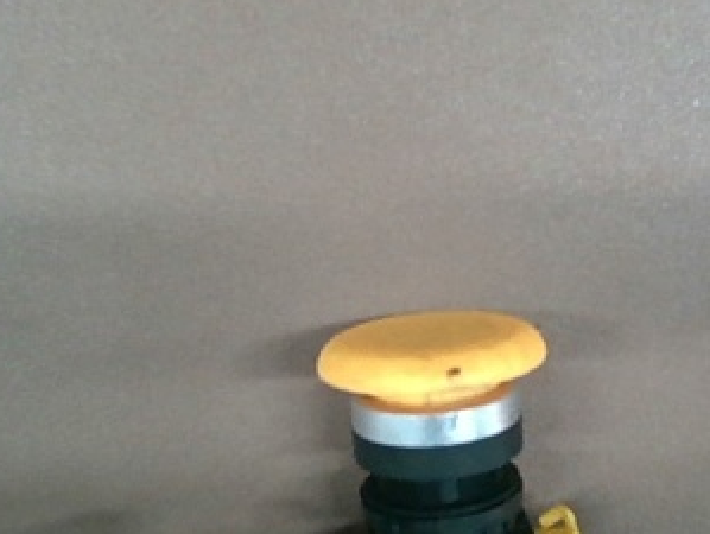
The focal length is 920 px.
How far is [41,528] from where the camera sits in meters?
0.178

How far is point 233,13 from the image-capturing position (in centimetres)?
16.9

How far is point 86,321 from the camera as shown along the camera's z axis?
0.174 meters

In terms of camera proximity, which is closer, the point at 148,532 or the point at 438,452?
the point at 438,452

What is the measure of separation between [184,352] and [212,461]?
0.021 m

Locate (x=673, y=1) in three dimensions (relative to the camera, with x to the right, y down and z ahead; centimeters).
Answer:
(6.1, -5.1, 16.9)

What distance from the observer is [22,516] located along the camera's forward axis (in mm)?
178

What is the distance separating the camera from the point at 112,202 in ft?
0.566

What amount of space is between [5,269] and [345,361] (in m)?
0.066

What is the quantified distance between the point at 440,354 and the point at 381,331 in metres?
0.020

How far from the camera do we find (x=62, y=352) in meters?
0.175

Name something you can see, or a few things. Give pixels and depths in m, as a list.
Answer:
- button (440, 490): 0.149 m

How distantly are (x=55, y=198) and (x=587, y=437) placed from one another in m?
0.108

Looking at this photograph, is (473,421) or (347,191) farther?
(347,191)

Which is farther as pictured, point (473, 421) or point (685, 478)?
point (685, 478)

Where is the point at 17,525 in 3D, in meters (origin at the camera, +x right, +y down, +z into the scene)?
(-0.060, 0.047, 0.178)

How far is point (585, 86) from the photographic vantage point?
17.0 centimetres

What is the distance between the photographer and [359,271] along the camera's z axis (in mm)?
174
